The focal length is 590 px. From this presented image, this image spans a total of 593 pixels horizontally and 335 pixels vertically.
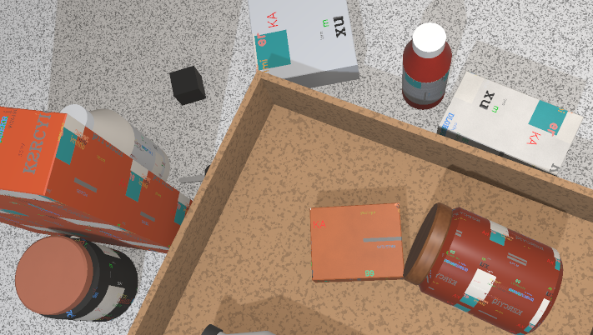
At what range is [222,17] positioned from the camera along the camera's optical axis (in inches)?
28.81

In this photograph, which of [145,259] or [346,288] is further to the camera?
[145,259]

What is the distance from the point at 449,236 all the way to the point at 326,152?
18.9cm

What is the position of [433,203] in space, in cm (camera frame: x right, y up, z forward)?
(14.3, -3.8, 62.4)

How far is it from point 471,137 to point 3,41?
1.988 ft

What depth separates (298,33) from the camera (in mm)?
665

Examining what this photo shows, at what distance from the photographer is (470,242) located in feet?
1.684

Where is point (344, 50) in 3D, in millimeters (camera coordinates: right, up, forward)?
(53, 128, 650)

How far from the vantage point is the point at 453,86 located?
660 millimetres

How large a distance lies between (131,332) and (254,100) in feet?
0.861

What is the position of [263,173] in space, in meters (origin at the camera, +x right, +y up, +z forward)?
(-0.037, -0.007, 0.663)

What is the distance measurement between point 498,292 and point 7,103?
61.8 centimetres

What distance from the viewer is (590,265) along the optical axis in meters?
0.583

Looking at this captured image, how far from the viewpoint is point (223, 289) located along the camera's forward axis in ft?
2.078

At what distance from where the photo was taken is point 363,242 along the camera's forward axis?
595 mm

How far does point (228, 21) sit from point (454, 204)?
348mm

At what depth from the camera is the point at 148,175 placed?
0.518m

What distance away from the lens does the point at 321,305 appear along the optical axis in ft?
2.010

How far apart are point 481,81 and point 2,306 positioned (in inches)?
22.79
